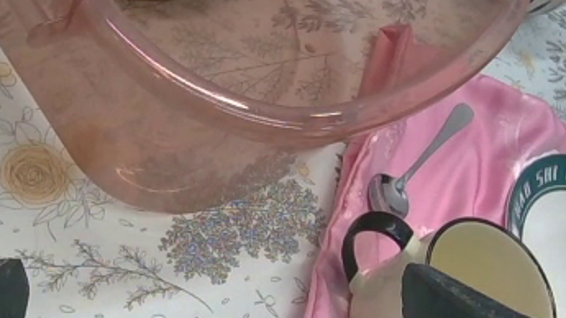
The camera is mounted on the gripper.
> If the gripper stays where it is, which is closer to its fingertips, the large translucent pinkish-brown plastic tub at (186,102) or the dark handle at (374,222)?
large translucent pinkish-brown plastic tub
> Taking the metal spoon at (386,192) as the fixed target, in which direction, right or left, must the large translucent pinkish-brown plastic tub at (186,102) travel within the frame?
right
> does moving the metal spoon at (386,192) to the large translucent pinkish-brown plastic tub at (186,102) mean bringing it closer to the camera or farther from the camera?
closer
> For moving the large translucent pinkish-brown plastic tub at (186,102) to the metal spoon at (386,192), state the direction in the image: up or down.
down
